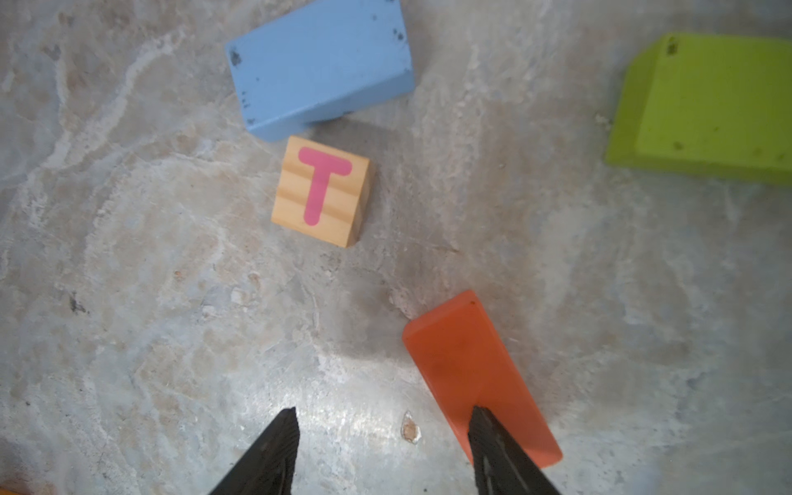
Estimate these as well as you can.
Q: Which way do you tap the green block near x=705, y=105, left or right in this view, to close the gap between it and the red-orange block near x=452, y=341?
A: left
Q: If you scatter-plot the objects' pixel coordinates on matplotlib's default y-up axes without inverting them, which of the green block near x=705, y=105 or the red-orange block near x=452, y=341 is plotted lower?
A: the green block
